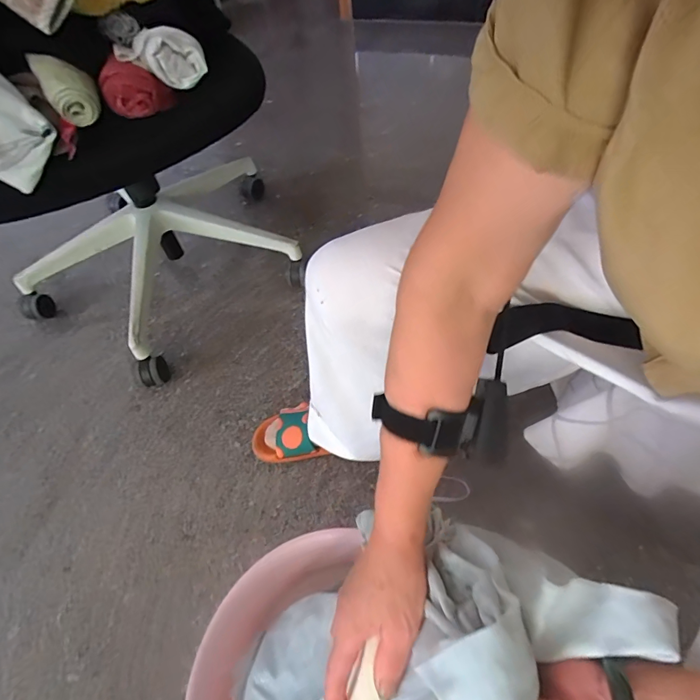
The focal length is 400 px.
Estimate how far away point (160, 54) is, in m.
0.543
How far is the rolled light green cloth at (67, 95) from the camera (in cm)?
53.1
